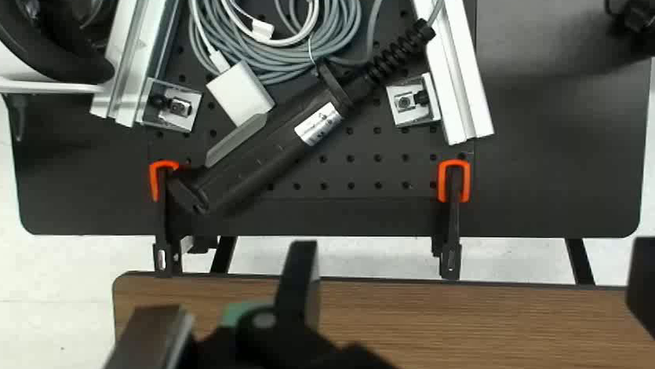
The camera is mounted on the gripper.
lens-to-wooden tabletop at pixel x=443, y=330 distance (inches): 24
the spot at x=230, y=191 camera distance (inches): 21
closest between the spot at x=237, y=260 and the spot at x=348, y=121: spot at x=348, y=121
range delta the spot at x=247, y=143 minus the spot at x=268, y=313 (inches): 15
